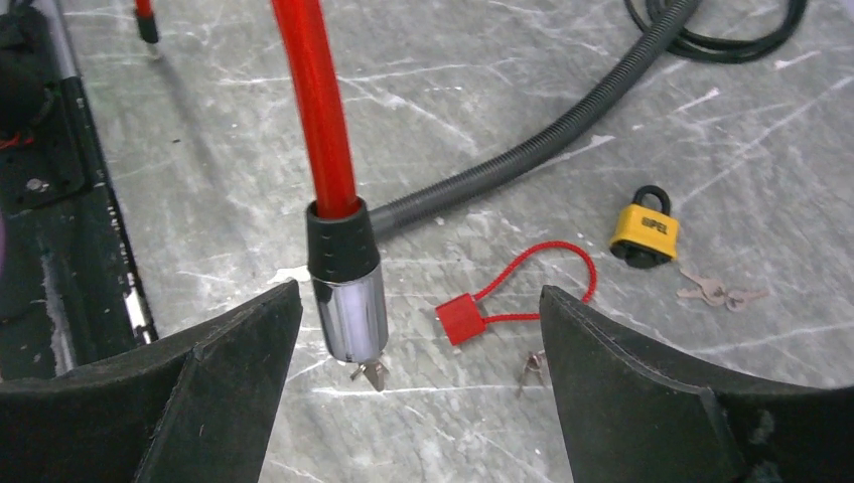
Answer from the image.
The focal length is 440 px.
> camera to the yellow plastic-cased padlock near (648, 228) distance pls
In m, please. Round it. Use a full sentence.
From where the picture was taken, the yellow plastic-cased padlock near (648, 228) is about 0.35 meters away.
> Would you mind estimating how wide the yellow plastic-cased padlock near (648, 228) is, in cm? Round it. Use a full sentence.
A gripper closing on the yellow plastic-cased padlock near (648, 228) needs an opening of about 5 centimeters.
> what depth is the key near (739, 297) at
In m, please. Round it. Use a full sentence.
The key near (739, 297) has a depth from the camera of 0.37 meters.
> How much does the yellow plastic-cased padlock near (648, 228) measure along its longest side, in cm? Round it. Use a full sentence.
In real life, the yellow plastic-cased padlock near (648, 228) is about 7 centimeters long.
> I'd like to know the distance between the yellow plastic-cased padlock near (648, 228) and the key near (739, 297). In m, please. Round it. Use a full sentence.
Taking depth into account, the yellow plastic-cased padlock near (648, 228) and the key near (739, 297) are 0.10 meters apart.
